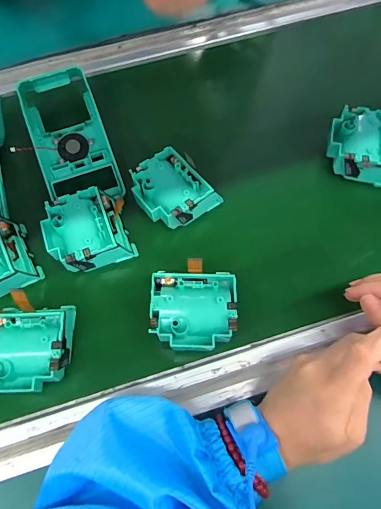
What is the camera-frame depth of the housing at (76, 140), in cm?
44.3
